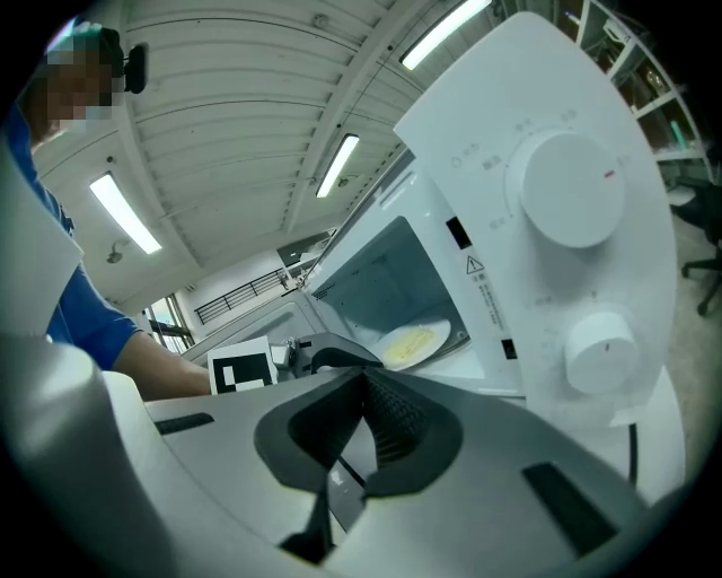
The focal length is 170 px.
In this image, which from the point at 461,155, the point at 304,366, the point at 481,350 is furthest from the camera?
the point at 304,366

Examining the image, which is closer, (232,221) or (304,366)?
(304,366)

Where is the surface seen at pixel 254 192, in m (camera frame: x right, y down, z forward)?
(-1.573, -1.343, 2.075)

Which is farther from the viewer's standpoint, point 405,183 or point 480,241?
point 405,183

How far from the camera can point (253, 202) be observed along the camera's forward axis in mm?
2246

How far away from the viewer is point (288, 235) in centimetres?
351.9

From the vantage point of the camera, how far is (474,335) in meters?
0.130

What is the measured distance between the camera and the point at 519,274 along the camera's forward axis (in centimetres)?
6.7

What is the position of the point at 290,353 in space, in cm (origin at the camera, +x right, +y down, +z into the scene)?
(-7.7, 7.3, 16.7)

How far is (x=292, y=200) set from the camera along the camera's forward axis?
272.3 cm

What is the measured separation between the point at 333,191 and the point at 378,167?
1.128 meters

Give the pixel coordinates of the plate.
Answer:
(412, 340)

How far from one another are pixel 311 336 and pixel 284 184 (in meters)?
2.918

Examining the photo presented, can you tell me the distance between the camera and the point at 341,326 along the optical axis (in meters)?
0.372

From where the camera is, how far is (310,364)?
0.186m

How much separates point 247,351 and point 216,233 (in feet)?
10.554

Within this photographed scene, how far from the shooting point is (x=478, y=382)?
0.465 ft

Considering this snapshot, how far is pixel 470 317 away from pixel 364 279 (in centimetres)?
33.5
